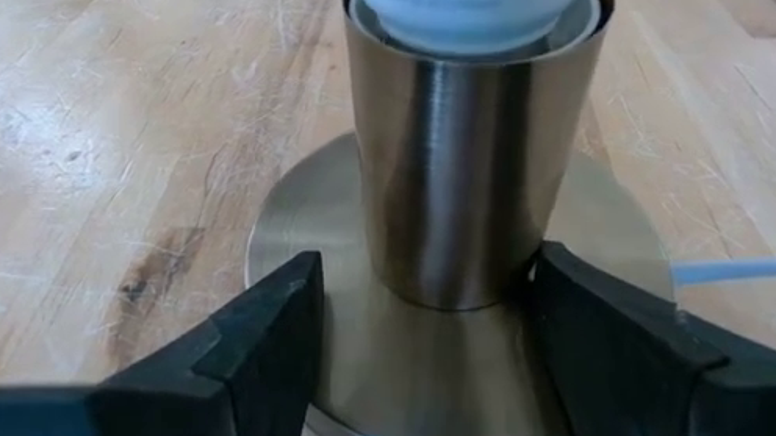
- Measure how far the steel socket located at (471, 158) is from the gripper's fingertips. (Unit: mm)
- 38 mm.
